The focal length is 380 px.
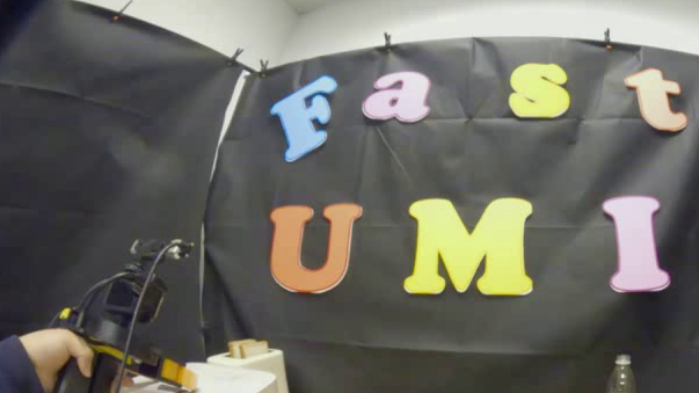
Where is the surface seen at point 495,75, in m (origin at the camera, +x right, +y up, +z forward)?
(0.459, 0.502, 1.172)

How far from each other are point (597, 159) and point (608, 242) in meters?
0.301

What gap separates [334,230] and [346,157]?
10.63 inches

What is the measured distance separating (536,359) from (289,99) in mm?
1264

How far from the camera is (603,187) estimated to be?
875mm

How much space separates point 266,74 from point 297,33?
54.9 cm

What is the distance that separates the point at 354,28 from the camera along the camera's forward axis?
159.4 centimetres

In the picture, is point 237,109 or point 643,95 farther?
point 237,109

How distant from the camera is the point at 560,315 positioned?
77.5 centimetres

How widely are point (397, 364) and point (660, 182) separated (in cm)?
97.2

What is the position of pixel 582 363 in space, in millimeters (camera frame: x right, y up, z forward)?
(568, -465, 697)

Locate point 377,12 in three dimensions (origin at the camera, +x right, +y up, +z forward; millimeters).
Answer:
(35, 1033, 1617)

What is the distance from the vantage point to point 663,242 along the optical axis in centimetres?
70.9

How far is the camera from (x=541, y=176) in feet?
3.200

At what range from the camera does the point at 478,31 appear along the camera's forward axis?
130.6 centimetres

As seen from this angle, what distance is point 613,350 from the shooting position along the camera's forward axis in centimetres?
67.1

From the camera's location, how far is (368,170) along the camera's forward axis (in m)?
1.165

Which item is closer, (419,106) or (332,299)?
(332,299)

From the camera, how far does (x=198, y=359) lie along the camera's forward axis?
1024 mm

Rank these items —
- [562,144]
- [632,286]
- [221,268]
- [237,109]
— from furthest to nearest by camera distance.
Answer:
[237,109] → [221,268] → [562,144] → [632,286]

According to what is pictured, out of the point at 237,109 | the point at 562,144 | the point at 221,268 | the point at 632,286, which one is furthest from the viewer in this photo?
the point at 237,109

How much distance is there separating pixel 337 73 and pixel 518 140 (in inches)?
28.50

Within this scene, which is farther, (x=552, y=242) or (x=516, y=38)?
(x=516, y=38)
